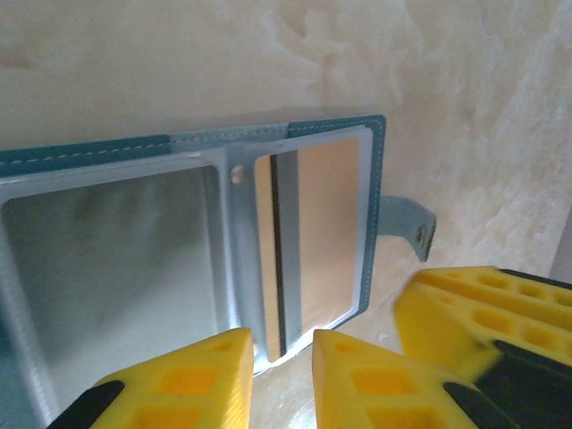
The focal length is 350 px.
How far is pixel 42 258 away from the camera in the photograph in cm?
8.2

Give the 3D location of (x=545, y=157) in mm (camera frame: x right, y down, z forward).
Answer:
(268, -60, 351)

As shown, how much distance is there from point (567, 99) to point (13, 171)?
44.8 centimetres

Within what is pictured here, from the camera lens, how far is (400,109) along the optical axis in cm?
17.4

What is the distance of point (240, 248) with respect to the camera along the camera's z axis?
116mm

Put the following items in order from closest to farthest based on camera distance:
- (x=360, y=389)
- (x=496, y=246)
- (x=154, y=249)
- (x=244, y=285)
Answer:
(x=360, y=389), (x=154, y=249), (x=244, y=285), (x=496, y=246)

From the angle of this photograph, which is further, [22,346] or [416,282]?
[416,282]

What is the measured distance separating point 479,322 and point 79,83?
13.2 centimetres

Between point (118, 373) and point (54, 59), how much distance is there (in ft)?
0.237

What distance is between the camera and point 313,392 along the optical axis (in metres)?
0.189

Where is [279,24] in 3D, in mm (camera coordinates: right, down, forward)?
(0, -65, 118)

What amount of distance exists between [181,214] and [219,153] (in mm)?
22

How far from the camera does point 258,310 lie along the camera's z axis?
12.8 centimetres

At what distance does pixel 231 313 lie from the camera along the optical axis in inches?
4.78

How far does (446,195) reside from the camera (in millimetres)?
230

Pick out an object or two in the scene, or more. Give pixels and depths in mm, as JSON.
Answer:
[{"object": "silvery card", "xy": [116, 268], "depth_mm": 93}]

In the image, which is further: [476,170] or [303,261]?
[476,170]

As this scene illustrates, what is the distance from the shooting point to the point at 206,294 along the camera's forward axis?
0.368ft
